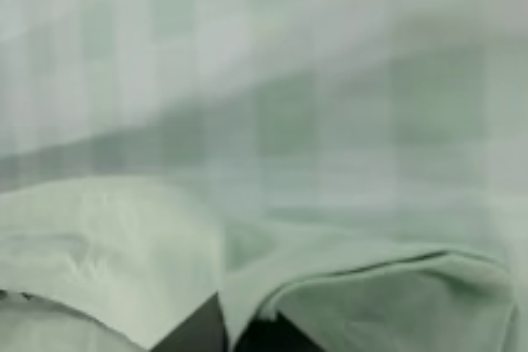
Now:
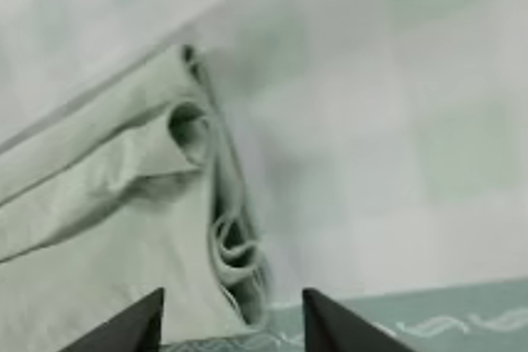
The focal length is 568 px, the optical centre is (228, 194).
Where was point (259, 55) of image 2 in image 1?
out of view
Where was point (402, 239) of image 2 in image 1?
out of view
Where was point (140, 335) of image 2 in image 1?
on the gripper
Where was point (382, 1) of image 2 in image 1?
out of view
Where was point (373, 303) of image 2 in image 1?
out of view
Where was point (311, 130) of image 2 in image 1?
out of view
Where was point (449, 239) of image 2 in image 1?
out of view
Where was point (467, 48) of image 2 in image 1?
out of view
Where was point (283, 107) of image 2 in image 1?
out of view
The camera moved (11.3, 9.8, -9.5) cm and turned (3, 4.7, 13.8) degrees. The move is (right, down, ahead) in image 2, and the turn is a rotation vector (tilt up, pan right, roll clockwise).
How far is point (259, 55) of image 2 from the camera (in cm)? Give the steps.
Match in image 1: out of view, so can't triangulate
Depth ≈ 29.3 cm
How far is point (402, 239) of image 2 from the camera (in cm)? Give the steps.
Match in image 1: out of view, so can't triangulate
Depth ≈ 27.2 cm
